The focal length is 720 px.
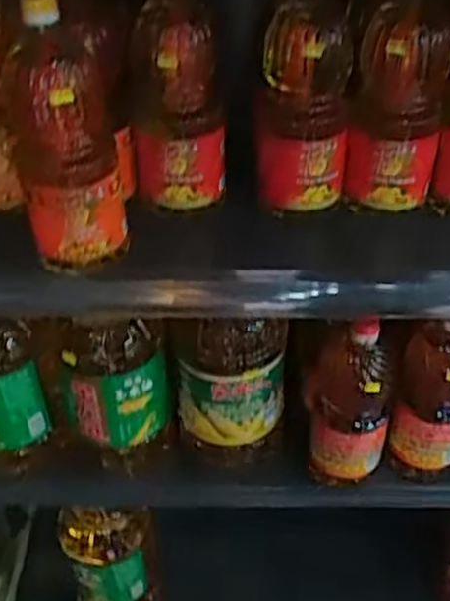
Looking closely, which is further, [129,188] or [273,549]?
[273,549]

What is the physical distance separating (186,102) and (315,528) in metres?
0.82

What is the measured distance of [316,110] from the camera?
0.78 m

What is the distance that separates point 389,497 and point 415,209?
1.417 feet

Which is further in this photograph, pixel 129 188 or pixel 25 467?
pixel 25 467

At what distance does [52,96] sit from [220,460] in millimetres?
582

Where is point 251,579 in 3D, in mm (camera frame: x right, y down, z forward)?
(48, 516, 1309)

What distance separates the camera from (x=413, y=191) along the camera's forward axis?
2.727 feet

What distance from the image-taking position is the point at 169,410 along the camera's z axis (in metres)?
1.04

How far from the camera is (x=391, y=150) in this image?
80.3cm

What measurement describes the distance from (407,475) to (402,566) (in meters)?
0.33

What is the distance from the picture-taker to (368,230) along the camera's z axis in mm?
839

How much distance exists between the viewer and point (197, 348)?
908 millimetres

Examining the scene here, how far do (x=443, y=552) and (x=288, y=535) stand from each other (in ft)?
0.95

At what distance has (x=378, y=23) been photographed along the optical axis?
2.411ft

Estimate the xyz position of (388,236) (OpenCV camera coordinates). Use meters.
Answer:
(0.190, -0.074, 0.840)

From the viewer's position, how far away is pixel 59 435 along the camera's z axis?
3.544 feet

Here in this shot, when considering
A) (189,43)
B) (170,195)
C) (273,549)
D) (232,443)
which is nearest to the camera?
(189,43)

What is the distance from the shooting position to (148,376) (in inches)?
38.24

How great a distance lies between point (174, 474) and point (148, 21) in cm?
61.4

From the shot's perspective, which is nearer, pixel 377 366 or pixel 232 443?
pixel 377 366

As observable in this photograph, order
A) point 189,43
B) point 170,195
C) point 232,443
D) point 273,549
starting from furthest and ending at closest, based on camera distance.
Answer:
1. point 273,549
2. point 232,443
3. point 170,195
4. point 189,43

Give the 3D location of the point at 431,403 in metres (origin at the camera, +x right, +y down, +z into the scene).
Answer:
(0.267, 0.133, 0.920)
